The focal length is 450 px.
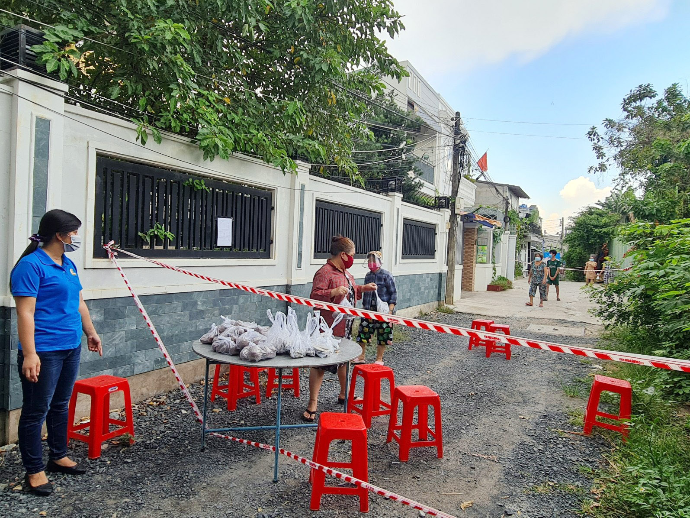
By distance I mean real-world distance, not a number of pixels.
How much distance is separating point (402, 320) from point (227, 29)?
4.26 meters

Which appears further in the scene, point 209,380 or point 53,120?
point 209,380

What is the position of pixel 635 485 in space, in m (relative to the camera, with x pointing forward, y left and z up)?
(3.12, -2.06, -1.61)

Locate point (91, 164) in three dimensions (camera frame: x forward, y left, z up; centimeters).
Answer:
(426, 231, 86)

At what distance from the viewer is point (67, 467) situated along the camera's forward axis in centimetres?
331

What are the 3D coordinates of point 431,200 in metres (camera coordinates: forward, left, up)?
(13.88, -2.67, 1.80)

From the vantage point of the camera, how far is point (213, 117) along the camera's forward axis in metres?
4.89

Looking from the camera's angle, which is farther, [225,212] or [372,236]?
[372,236]

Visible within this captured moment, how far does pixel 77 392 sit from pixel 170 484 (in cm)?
114

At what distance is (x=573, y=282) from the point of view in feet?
88.2

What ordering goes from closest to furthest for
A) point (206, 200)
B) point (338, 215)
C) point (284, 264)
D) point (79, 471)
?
point (79, 471), point (206, 200), point (284, 264), point (338, 215)

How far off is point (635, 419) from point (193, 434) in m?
4.20

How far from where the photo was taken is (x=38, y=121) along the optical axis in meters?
3.79

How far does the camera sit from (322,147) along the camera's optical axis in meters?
6.16

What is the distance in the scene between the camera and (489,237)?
18.8 metres

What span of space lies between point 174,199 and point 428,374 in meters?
4.05

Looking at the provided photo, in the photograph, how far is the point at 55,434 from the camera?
129 inches

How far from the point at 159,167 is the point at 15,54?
1.58 m

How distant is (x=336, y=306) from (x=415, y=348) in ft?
14.4

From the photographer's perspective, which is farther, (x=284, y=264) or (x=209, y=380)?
(x=284, y=264)

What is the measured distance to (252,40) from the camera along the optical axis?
588 cm

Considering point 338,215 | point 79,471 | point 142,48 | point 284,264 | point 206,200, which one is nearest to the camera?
point 79,471

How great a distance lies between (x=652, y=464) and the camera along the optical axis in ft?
11.0
